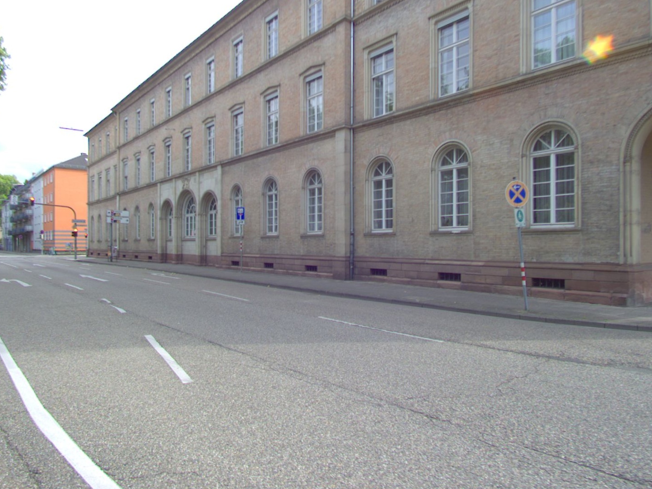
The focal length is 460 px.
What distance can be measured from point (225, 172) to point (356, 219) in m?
10.5

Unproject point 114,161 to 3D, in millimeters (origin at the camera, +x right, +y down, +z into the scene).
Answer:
(-20463, -7767, 42606)

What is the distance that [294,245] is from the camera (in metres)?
20.4

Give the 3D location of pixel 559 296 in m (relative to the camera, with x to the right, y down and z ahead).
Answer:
(6.04, 1.31, 12.27)

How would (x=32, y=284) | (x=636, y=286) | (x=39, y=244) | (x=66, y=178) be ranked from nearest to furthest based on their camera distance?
1. (x=636, y=286)
2. (x=32, y=284)
3. (x=66, y=178)
4. (x=39, y=244)

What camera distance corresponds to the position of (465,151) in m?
14.7

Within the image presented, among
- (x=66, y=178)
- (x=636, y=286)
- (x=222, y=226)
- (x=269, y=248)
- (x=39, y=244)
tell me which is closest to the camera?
(x=636, y=286)

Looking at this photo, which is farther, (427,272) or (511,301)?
(427,272)

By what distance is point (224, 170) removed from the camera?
2530 cm

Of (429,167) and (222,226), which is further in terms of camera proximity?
(222,226)

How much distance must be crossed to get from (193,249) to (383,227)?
52.9ft

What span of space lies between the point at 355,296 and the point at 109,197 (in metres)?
37.8

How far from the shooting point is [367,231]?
17569 millimetres

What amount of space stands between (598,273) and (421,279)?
526 centimetres

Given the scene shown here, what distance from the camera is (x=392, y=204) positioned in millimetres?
17395

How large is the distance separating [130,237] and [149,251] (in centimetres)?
490

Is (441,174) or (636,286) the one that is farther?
(441,174)

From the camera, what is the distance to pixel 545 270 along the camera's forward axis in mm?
12557

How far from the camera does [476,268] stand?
14.0m

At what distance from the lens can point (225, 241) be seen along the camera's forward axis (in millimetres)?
25233

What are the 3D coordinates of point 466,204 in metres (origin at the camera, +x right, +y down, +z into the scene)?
(4.53, -1.27, 15.10)

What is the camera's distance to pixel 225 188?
25.3 metres

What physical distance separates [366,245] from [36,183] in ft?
250
